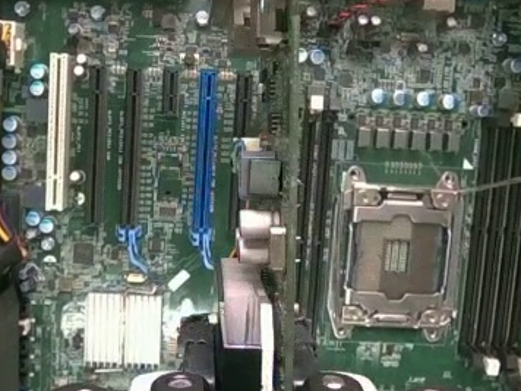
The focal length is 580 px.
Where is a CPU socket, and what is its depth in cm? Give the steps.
Pixel: (395, 233)
Endpoints: (391, 326), (398, 186)
Apparent size = sqrt((398 - 391)^2 + (326 - 186)^2) = 140 px
Physical size: about 8.3 cm
Distance from the camera = focal length * physical size / apparent size = 580 * 8.3 / 140 = 34.4 cm
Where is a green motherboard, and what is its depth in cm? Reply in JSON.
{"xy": [403, 87], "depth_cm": 32.9}
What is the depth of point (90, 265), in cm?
33.3
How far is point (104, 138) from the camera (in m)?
0.326
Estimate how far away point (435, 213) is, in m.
0.333
